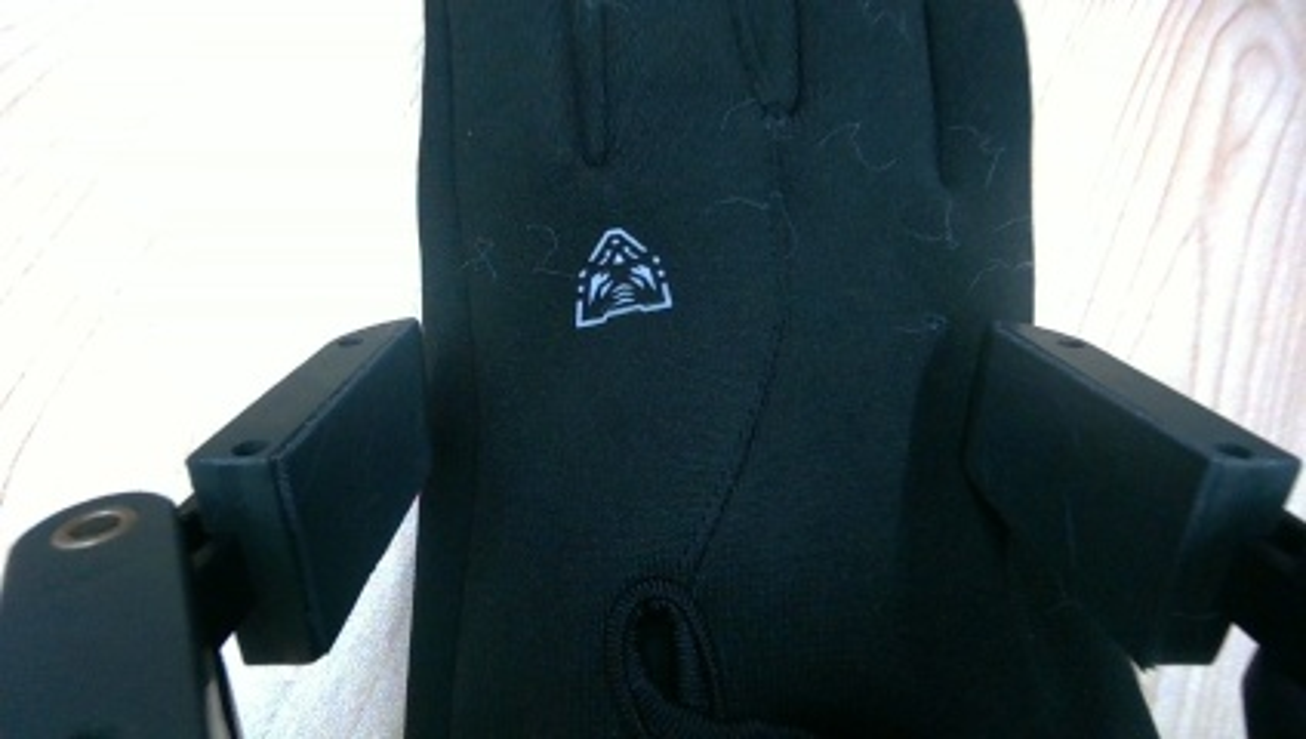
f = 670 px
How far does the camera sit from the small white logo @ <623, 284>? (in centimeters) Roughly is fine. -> 11 cm.
